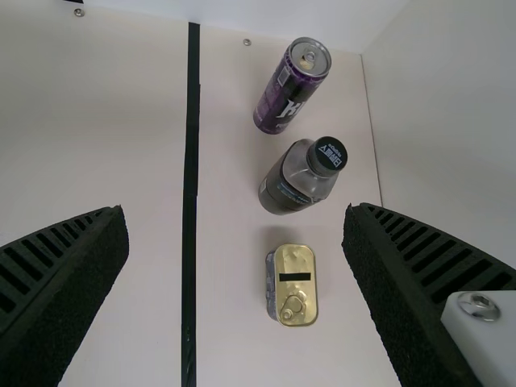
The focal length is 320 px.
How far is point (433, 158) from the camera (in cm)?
43.4
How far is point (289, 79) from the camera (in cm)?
37.6
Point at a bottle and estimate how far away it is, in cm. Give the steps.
Position in the image: (301, 179)
Edges: (281, 156), (327, 196)
Size in the image = sqrt((327 - 281)**2 + (196 - 156)**2) = 61 px
True size ~ 6.9 cm
Depth = focal length * true size / size in the image = 320 * 6.9 / 61 = 36.2 cm
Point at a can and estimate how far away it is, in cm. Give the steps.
Position in the image: (305, 64)
Edges: (272, 76), (309, 96)
Size in the image = sqrt((309 - 272)**2 + (96 - 76)**2) = 42 px
True size ~ 5.3 cm
Depth = focal length * true size / size in the image = 320 * 5.3 / 42 = 40.4 cm
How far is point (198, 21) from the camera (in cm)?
51.3
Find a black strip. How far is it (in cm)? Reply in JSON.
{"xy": [190, 177], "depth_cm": 44.5}
